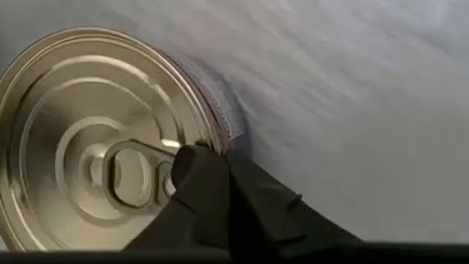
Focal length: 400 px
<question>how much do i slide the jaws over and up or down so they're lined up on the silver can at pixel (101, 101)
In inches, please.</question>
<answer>1.4 to the left; 0.4 up</answer>
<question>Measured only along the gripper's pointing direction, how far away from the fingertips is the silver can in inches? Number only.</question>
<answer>0.8</answer>
